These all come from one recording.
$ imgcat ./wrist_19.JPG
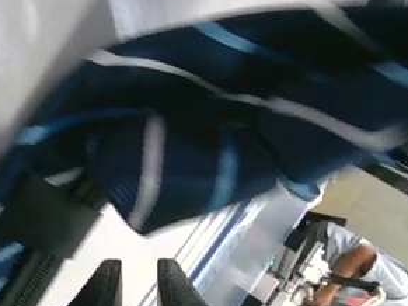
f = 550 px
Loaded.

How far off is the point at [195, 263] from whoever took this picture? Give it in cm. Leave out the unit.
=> 35.2
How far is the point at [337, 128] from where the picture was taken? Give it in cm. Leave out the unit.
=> 11.9
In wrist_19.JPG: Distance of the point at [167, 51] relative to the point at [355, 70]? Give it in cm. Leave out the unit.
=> 4.1
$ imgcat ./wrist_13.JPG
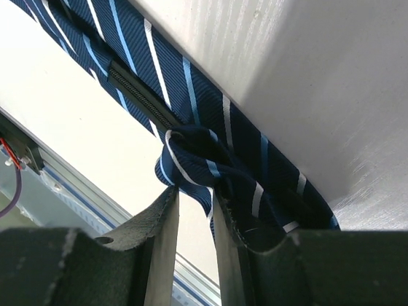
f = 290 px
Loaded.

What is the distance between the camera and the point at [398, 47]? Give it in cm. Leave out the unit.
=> 8.9
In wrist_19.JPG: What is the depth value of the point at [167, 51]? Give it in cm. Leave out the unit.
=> 11.3
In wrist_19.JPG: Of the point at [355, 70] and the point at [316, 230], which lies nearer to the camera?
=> point at [355, 70]
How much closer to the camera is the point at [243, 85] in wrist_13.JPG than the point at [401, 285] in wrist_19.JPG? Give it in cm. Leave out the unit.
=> 226.3
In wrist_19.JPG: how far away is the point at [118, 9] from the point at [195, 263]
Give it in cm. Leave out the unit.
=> 24.7
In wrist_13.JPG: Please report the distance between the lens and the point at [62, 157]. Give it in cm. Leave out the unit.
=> 32.1
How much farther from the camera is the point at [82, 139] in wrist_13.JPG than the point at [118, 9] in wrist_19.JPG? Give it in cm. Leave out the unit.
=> 12.9
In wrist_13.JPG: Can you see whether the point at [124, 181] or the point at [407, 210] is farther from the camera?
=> point at [124, 181]
